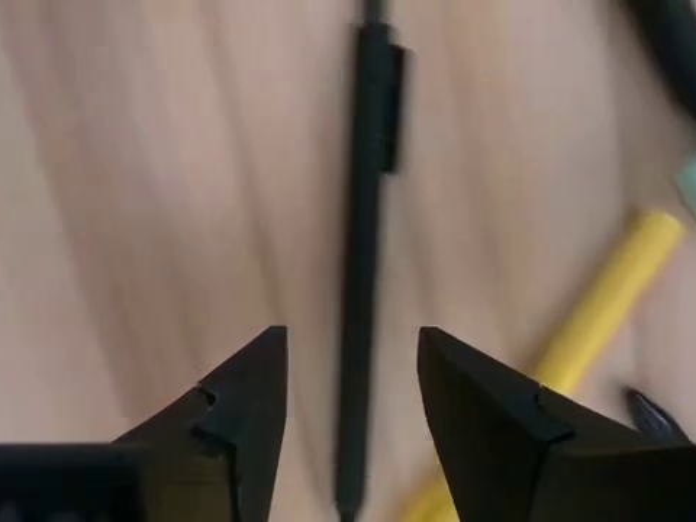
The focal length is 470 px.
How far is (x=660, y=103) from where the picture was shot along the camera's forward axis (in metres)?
0.123

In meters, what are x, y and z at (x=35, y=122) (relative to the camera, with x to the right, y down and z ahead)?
(-0.079, -0.035, 0.113)

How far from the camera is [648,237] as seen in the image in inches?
5.00

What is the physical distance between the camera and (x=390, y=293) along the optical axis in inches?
5.05

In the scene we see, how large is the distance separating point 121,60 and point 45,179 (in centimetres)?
3.6

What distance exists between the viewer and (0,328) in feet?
0.403

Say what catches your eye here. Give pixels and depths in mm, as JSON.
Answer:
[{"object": "yellow pen", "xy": [608, 305], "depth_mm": 127}, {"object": "black pen", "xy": [369, 218], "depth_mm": 120}]

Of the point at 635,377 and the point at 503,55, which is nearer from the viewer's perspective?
the point at 503,55

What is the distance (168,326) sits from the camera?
0.413ft

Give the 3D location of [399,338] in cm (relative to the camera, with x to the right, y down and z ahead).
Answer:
(1.4, 2.1, 13.1)

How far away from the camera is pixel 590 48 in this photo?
4.70 inches

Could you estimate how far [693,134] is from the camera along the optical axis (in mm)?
125

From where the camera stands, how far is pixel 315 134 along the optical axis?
0.389 feet

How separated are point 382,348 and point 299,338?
2.3 centimetres

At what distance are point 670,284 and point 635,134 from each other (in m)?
0.042
